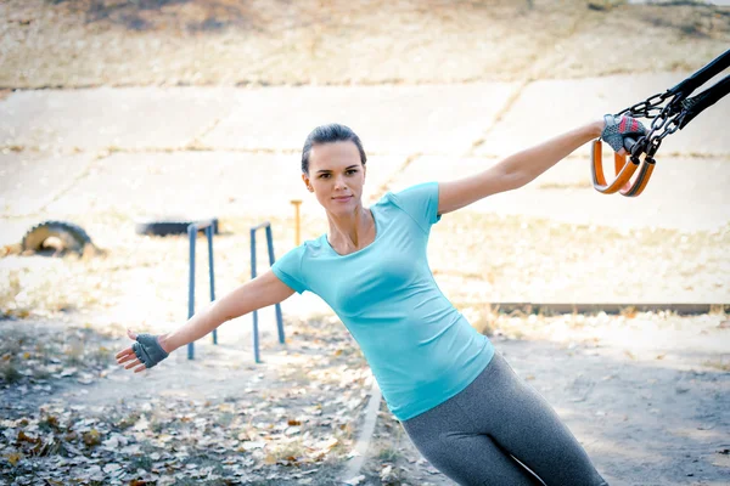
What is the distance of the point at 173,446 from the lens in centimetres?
540

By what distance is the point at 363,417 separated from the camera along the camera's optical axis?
5746 mm

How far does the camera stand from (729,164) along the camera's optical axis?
1372 cm

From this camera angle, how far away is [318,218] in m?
12.8

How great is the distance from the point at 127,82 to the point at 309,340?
14.8 m

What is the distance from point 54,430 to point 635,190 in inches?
172

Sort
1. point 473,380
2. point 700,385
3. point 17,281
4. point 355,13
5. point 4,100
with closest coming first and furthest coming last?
point 473,380 < point 700,385 < point 17,281 < point 4,100 < point 355,13

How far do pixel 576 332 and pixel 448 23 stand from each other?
16.6 m

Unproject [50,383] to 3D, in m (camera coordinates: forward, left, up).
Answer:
(6.63, 2.60, -1.16)

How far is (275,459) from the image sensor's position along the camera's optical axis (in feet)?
16.9

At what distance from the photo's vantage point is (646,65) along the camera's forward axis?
60.1 feet

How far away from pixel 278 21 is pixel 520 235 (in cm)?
1471

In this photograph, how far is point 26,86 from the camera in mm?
20281

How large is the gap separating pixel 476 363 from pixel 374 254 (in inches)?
19.6

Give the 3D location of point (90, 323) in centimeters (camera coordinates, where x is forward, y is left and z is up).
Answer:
(839, 286, -84)

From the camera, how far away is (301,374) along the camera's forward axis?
694 centimetres

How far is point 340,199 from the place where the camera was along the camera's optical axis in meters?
2.85

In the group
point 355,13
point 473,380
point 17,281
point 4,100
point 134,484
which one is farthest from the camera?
point 355,13

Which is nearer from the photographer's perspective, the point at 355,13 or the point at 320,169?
the point at 320,169

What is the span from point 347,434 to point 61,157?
42.9 feet

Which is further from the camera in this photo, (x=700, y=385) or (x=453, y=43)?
(x=453, y=43)

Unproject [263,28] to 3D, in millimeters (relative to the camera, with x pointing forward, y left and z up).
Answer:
(23172, 2929, 6191)

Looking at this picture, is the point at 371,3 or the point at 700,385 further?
the point at 371,3
